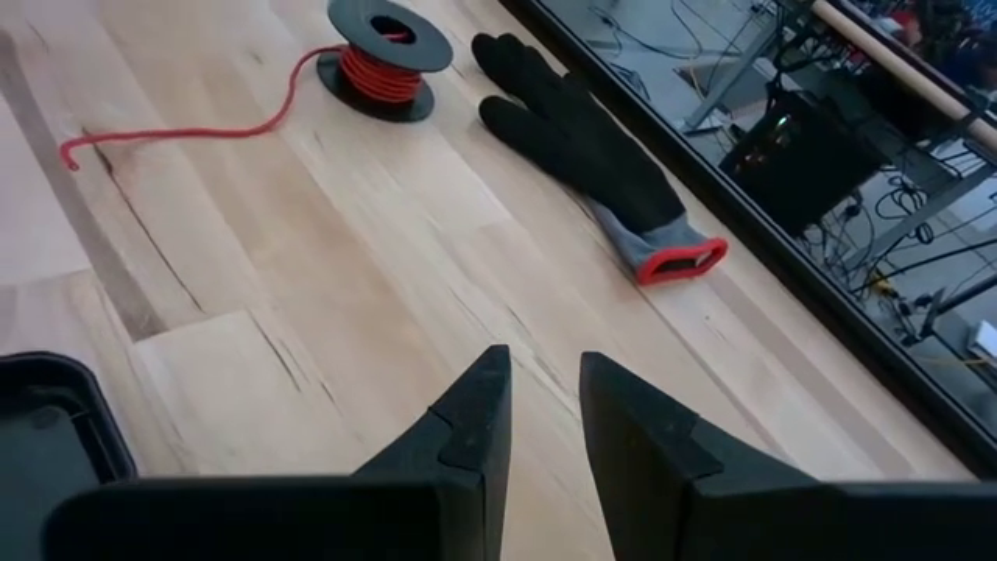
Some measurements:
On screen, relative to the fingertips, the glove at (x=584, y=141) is higher.
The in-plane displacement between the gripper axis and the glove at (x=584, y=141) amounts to 4 cm to the right and 3 cm up.
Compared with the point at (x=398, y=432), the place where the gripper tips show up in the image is higher.
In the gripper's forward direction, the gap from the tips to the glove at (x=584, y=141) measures 24 cm.
